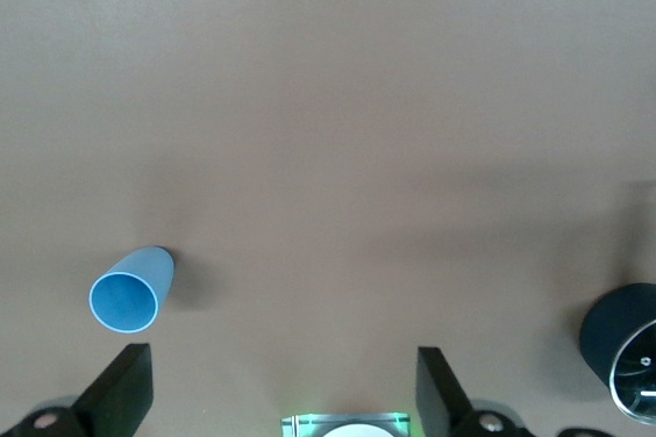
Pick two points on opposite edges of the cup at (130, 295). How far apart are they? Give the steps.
True span ~ 11.2 cm
Edges: (103, 323), (170, 256)
Span in pixels = sqrt((170 - 103)**2 + (323 - 256)**2) = 95 px
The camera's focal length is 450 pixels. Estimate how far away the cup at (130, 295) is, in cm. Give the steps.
Depth = focal length * true span / span in pixels = 450 * 11.2 / 95 = 53.1 cm
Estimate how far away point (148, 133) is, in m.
0.556
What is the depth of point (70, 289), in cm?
61.7
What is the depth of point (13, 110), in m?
0.548
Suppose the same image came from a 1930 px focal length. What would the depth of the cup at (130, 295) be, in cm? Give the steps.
Depth = focal length * true span / span in pixels = 1930 * 11.2 / 95 = 227.5 cm
